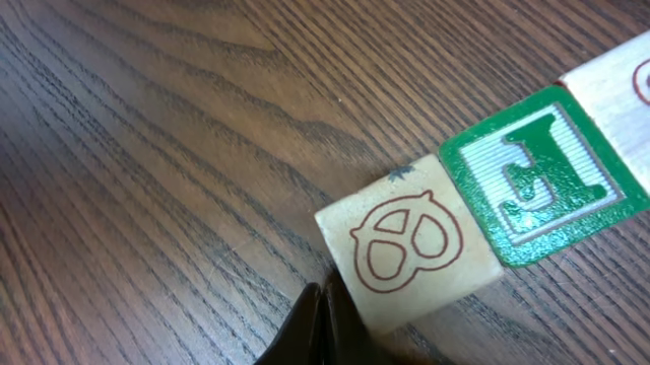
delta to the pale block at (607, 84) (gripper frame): 5.9cm right, then 6.1cm up, then 0.2cm back
